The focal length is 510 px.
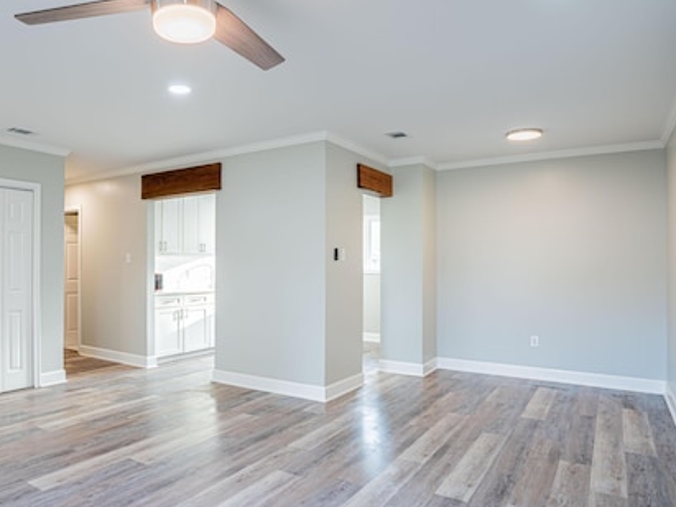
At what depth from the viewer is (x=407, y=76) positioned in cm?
331

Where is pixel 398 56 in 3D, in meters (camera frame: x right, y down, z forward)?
(0.34, -1.14, 3.00)

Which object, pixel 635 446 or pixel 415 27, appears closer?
pixel 415 27

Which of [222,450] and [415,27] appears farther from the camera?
[222,450]

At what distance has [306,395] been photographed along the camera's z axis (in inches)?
186

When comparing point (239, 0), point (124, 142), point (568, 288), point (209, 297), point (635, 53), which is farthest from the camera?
point (209, 297)

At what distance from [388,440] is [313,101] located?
2.51m

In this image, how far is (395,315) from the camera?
5975 mm

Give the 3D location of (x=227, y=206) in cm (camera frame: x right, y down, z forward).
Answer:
(-117, -49, 519)

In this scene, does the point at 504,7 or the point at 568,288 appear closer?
the point at 504,7

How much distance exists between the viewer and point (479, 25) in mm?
2641

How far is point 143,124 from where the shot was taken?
4167 millimetres

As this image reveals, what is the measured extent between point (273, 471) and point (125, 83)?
2.66 meters

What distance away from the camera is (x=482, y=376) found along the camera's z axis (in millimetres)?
5913

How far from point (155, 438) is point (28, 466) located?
0.83 meters

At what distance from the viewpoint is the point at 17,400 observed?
4.28m

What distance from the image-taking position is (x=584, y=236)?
565 centimetres

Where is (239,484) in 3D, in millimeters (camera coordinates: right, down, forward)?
(-570, 1310, 2866)

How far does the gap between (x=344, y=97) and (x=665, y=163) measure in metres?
3.38

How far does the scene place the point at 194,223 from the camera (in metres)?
6.70

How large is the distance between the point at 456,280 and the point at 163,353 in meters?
3.63

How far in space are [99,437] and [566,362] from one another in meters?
4.62

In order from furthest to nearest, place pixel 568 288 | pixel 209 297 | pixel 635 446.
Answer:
pixel 209 297 > pixel 568 288 > pixel 635 446
